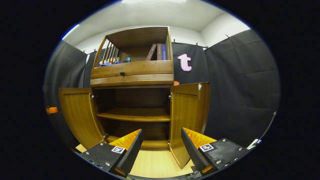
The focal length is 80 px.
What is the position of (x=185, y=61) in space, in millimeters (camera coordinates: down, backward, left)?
(-497, -1044, -356)

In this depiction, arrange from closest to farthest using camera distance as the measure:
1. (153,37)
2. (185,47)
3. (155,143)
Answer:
(155,143) < (153,37) < (185,47)

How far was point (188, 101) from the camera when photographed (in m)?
0.249

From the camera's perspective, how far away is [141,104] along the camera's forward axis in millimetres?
860

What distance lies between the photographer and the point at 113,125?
0.684m

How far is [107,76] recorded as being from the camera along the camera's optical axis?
16.82 inches

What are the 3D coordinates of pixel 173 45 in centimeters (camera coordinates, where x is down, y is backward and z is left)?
(-84.5, -106.2, -20.6)

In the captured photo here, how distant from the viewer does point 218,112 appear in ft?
2.944

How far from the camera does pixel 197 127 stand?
186mm

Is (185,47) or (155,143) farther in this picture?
(185,47)

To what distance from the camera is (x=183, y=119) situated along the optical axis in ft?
0.946

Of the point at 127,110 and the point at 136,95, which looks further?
the point at 136,95

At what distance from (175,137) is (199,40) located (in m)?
2.309

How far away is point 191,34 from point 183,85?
2230mm

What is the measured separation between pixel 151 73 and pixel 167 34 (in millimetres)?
490

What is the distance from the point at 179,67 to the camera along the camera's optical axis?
1.037 meters

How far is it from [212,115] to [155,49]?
1246 mm

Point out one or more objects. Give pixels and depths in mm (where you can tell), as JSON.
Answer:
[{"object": "pale wooden floor", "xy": [155, 163]}, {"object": "drawer", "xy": [132, 72], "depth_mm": 439}, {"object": "wooden shoe cabinet", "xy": [135, 100], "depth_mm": 848}]
